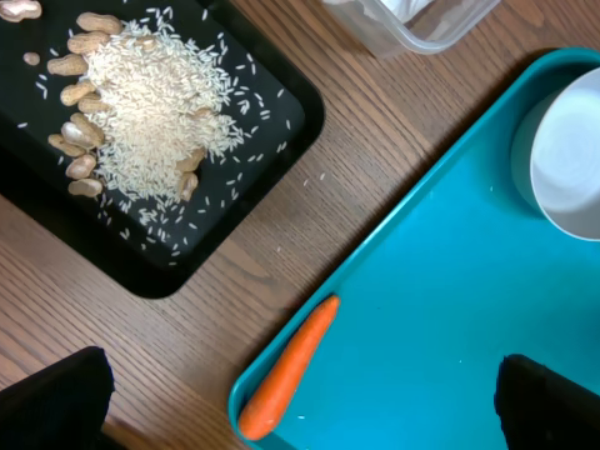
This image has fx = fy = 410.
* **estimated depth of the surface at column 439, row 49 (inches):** 9
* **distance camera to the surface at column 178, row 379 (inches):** 14
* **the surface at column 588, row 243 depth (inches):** 13
